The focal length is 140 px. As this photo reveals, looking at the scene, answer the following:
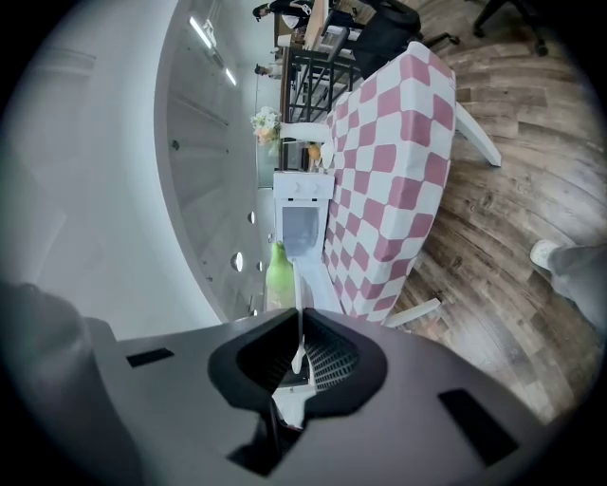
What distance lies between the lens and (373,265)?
356mm

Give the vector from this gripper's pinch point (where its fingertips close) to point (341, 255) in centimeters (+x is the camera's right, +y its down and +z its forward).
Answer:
(15.2, 0.7, 44.1)

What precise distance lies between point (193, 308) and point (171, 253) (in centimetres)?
110.3

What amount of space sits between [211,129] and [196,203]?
229.3 cm

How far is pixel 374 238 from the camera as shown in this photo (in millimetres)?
349

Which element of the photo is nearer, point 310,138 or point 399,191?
point 399,191

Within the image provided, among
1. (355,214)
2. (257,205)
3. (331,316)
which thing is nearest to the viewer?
(331,316)

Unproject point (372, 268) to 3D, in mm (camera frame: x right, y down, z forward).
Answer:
(180, 74, 359)

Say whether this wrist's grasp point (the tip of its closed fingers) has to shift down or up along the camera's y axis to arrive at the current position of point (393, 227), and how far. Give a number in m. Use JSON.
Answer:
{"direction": "up", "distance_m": 0.082}

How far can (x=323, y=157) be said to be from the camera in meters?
0.64

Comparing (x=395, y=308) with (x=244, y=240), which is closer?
(x=395, y=308)

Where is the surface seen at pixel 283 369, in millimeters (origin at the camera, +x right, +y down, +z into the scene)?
(-16, 95, 84)

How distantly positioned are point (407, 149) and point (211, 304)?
8.750ft

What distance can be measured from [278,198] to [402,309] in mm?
1315

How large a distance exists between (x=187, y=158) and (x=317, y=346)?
4.11m

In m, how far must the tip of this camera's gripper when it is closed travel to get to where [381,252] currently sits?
0.29

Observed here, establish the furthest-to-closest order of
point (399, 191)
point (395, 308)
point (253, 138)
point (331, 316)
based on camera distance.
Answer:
point (253, 138), point (395, 308), point (399, 191), point (331, 316)

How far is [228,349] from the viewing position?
0.05 m

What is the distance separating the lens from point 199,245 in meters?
3.32

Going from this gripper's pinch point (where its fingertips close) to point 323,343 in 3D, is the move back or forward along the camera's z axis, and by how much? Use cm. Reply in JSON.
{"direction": "back", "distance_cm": 2.7}

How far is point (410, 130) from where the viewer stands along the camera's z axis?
7.75 inches

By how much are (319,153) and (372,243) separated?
0.65 m

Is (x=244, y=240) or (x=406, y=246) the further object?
(x=244, y=240)

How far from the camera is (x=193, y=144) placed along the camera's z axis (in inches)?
101.84

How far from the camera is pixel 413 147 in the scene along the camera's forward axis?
20.8 cm

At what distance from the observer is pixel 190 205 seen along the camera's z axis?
2878 mm

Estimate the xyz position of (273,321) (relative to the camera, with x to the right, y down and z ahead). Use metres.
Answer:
(-0.020, 0.052, 0.084)
